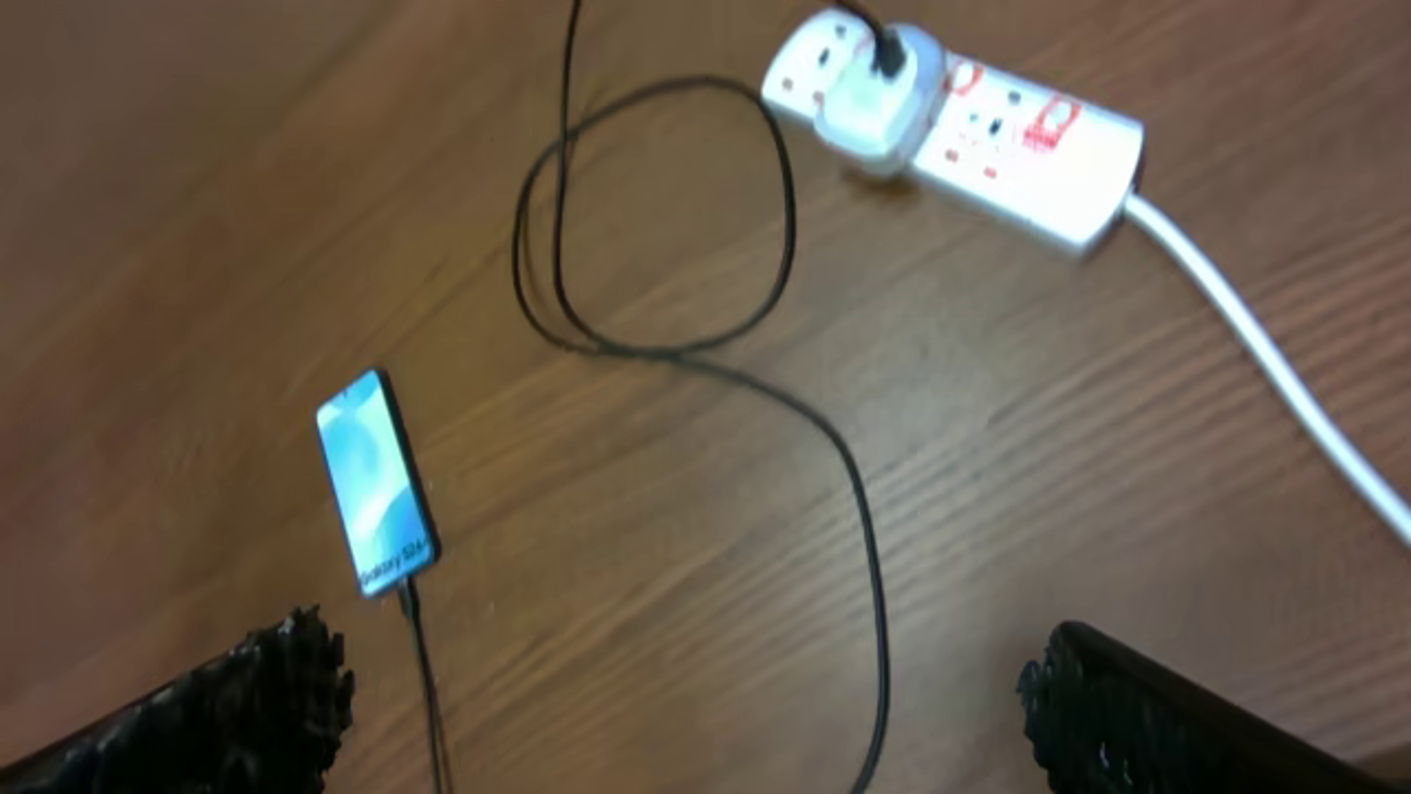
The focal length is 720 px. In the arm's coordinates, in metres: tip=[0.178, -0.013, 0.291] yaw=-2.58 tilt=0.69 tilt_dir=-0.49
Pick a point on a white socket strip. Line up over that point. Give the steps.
White socket strip: at (1030, 153)
Going straight down, the gripper lands at: (924, 549)
Gap right in the image: about 0.062 m
Gap up in the image: about 0.194 m
Image right, in the arm's axes = (cos(yaw), sin(yaw)) = (cos(-2.58), sin(-2.58)) = (-0.846, -0.533)
Image up, in the arm's axes = (-sin(yaw), cos(yaw)) = (0.533, -0.846)
Move = gap right * image right + gap up * image up = 0.062 * (-0.846, -0.533) + 0.194 * (0.533, -0.846) = (0.051, -0.197) m
Goal = tip + move = (0.178, -0.013) + (0.051, -0.197) = (0.229, -0.210) m
Distance to move = sqrt(0.051^2 + (-0.197)^2) = 0.203 m
Lined up before moving (within 0.02 m)? 0.203 >= 0.02, so no
